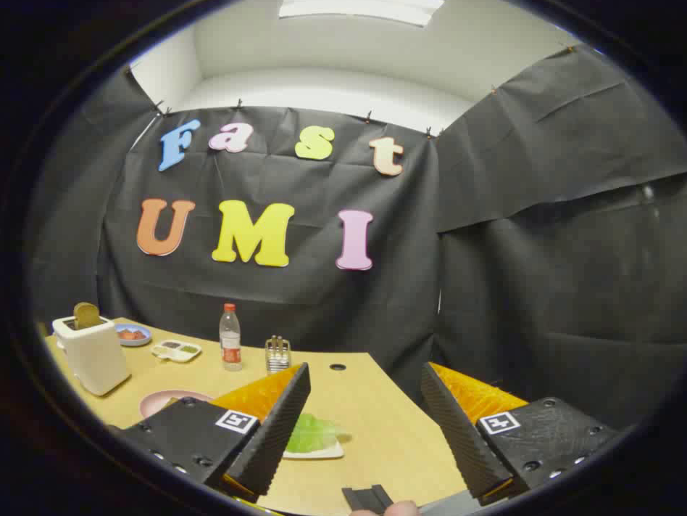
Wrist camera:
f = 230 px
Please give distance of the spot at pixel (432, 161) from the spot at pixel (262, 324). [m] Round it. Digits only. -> 1.30
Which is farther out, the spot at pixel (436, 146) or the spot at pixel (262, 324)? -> spot at pixel (436, 146)
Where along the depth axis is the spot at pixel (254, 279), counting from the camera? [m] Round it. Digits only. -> 0.97
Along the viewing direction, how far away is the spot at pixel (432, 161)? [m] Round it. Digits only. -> 1.16
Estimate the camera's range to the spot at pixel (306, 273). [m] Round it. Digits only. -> 1.02
